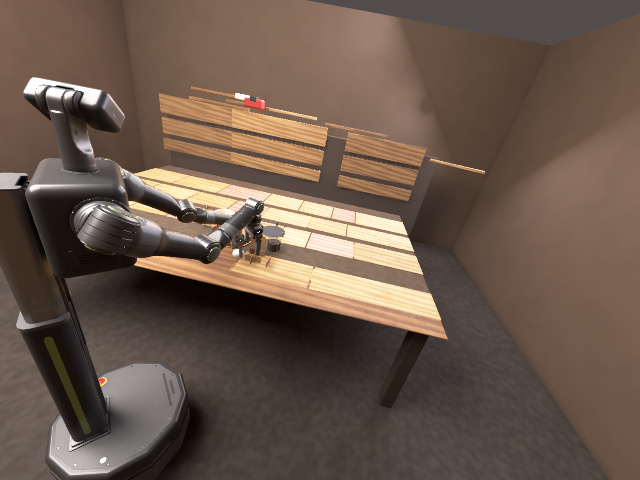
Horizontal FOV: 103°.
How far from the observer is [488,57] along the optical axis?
9.891 feet

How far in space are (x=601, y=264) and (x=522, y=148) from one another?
5.623 ft

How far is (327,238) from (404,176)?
168.8 cm

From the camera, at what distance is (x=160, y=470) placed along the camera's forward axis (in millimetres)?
1176

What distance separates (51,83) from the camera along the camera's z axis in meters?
0.64

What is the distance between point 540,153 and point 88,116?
11.755ft

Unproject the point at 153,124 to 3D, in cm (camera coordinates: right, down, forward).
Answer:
(-253.6, -176.0, 390.4)

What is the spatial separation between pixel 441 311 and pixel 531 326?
73.6 centimetres

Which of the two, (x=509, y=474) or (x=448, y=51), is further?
(x=448, y=51)

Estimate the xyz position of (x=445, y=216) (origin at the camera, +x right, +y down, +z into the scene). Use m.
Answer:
(1.912, -0.358, 3.904)

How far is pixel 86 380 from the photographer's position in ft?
3.10

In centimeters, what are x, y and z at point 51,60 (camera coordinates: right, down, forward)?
(-281.1, -187.9, 268.3)

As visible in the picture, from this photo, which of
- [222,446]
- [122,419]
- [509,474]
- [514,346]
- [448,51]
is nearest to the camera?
[122,419]

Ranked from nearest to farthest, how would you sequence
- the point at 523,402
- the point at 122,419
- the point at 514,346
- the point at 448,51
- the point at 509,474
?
the point at 122,419 → the point at 509,474 → the point at 523,402 → the point at 514,346 → the point at 448,51

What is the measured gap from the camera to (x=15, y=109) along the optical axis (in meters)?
2.49

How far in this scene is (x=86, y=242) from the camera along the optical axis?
57.7 cm

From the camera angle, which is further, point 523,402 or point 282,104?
point 282,104

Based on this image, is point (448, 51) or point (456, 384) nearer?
point (456, 384)

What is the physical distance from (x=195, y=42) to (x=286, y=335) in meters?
3.85

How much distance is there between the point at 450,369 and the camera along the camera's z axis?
2036 millimetres

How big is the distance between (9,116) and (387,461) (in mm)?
4253

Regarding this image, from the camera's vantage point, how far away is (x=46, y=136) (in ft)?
9.15

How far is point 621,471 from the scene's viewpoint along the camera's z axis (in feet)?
4.87
